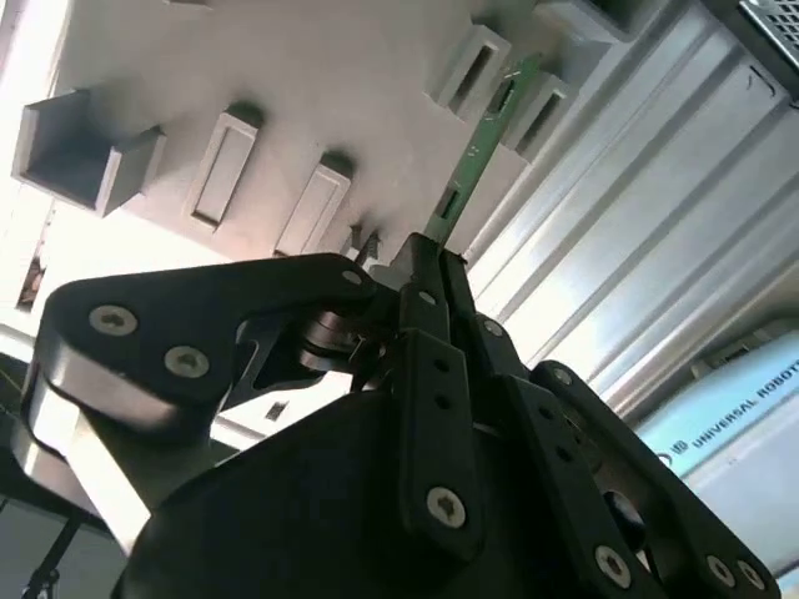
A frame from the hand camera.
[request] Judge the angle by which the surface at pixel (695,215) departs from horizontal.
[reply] Around 2 deg
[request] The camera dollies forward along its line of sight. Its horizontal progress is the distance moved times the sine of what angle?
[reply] Around 32 deg
